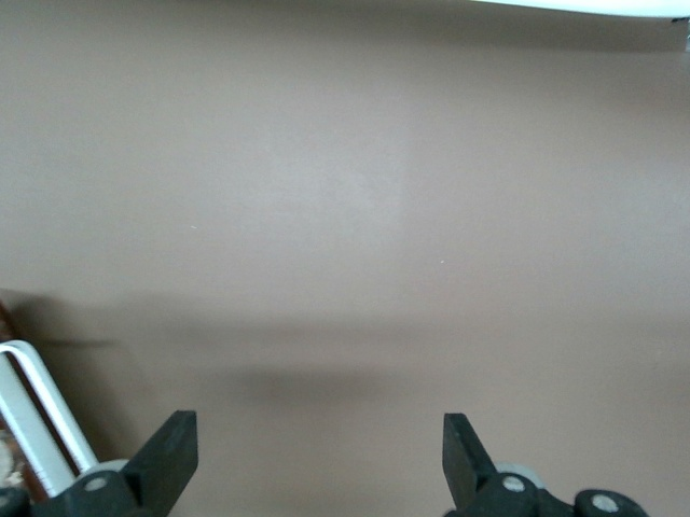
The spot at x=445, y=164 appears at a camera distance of 0.563 meters.
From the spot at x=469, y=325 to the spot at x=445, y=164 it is 0.226 meters.
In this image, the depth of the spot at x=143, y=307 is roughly 0.551 meters.
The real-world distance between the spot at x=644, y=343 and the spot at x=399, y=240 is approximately 0.397 meters.
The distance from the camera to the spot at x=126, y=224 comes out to 0.539 meters.
